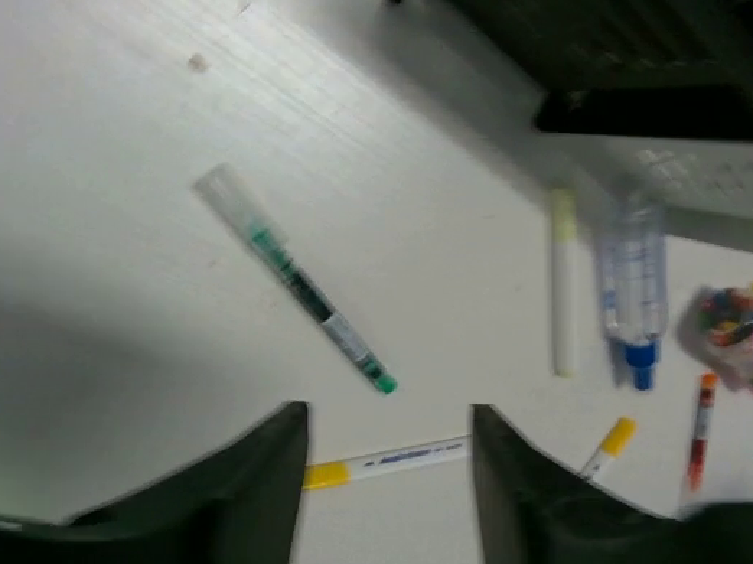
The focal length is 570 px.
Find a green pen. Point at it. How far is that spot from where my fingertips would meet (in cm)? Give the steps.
Where the fingertips would meet: at (388, 415), depth: about 14.9 cm
Green pen: at (219, 186), depth: about 23.9 cm
Ahead = object depth - fingertip depth = 23.9 - 14.9 = 9.0 cm
Right of the fingertips: about -7.5 cm
Down from the fingertips: about -8.7 cm
Straight-line distance = sqrt(ahead^2 + right^2 + down^2) = sqrt(9.0^2 + (-7.5)^2 + (-8.7)^2) = 14.6 cm
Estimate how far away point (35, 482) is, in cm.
24.4
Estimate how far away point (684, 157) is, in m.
0.25
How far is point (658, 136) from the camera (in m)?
0.24
